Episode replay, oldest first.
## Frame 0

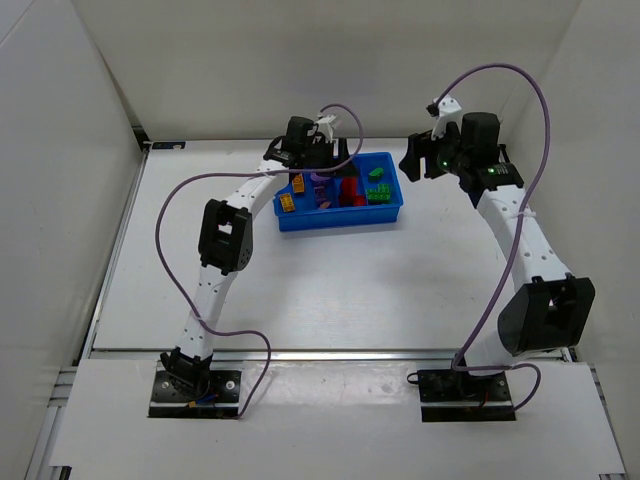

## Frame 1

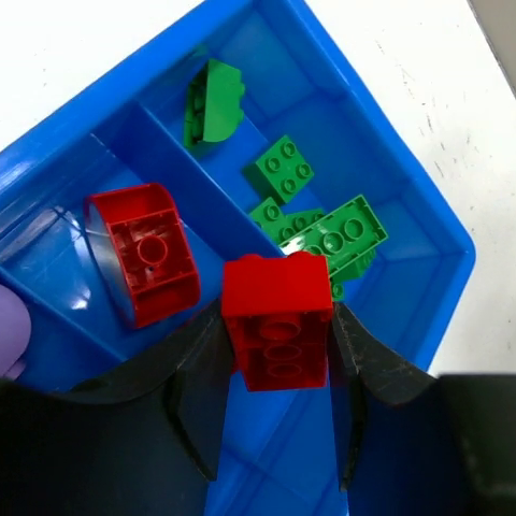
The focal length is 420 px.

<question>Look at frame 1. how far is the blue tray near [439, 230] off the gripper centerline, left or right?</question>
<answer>right 9.1 cm</answer>
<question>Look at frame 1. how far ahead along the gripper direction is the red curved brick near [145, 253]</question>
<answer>about 3.8 cm</answer>
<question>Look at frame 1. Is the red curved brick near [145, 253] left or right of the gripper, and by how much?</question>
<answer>left 6.1 cm</answer>
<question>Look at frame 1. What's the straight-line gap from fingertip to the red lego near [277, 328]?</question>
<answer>about 1.7 cm</answer>
